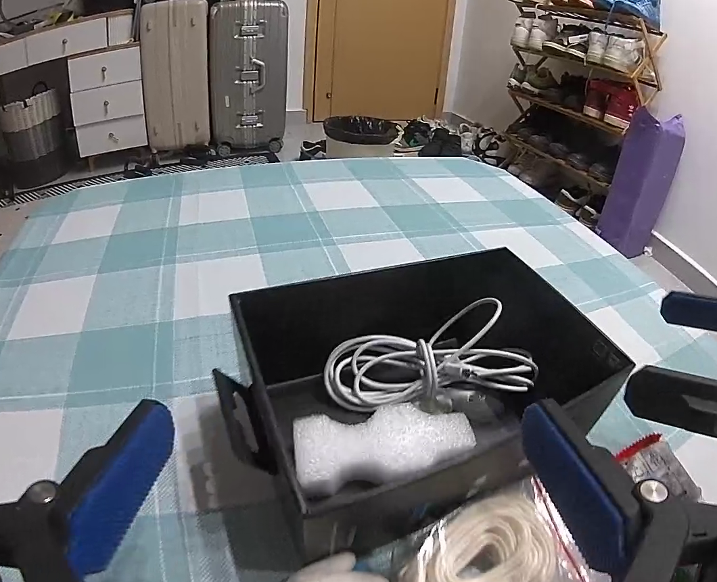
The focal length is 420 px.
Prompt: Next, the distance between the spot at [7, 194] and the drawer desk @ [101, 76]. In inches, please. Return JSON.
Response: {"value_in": 29.2}

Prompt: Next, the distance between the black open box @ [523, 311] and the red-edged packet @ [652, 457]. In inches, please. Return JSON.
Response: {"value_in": 5.0}

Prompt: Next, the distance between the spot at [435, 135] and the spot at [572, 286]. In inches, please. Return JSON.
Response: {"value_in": 68.7}

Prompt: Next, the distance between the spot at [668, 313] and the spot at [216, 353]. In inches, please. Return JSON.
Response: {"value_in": 11.0}

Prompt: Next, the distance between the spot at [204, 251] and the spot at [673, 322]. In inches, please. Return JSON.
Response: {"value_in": 14.4}

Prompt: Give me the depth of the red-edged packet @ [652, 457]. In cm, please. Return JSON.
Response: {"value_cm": 18.4}

